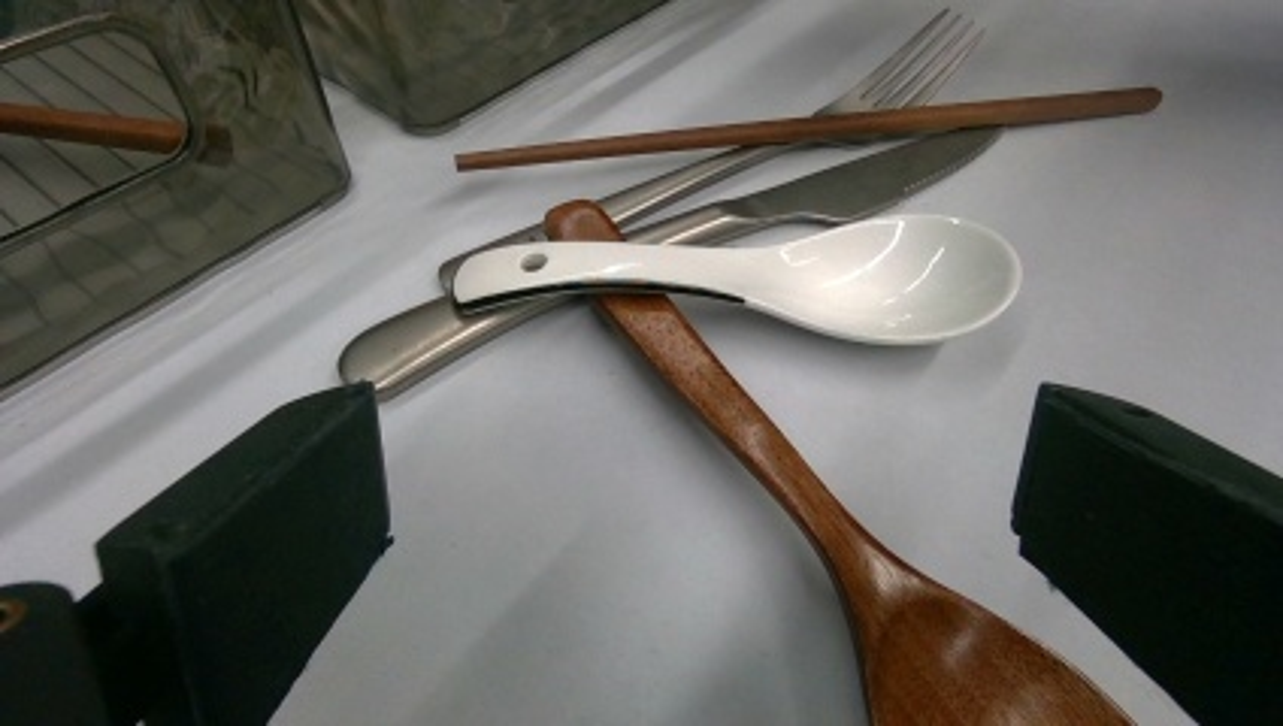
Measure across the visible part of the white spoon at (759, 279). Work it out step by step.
True size ≈ 13.2 cm
Edges: (455, 279), (1018, 279)
Apparent size = 1018 - 455 = 563 px
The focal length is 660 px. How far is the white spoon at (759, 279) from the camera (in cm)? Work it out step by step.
Distance from the camera = focal length · true size / apparent size = 660 · 13.2 / 563 = 15.5 cm
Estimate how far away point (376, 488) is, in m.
0.082
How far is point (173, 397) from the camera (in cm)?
14.5
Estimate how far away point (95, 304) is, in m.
0.147
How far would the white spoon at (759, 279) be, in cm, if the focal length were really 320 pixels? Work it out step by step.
Distance from the camera = focal length · true size / apparent size = 320 · 13.2 / 563 = 7.5 cm
